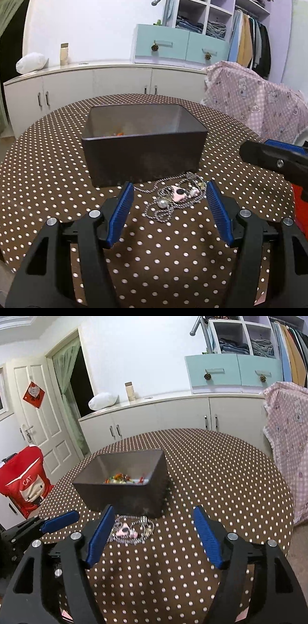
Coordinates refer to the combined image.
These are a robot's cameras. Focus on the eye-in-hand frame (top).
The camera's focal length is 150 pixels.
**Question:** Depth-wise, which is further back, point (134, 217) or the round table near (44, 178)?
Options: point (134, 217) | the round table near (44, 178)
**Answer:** the round table near (44, 178)

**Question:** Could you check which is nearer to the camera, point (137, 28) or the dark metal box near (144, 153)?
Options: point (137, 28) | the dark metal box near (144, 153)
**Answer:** the dark metal box near (144, 153)

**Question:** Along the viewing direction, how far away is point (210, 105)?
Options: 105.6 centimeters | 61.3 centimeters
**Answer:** 105.6 centimeters

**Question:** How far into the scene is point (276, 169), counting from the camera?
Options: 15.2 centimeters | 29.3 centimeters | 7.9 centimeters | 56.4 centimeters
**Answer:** 7.9 centimeters

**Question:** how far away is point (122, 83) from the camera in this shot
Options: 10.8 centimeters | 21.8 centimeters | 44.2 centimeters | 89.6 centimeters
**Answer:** 89.6 centimeters

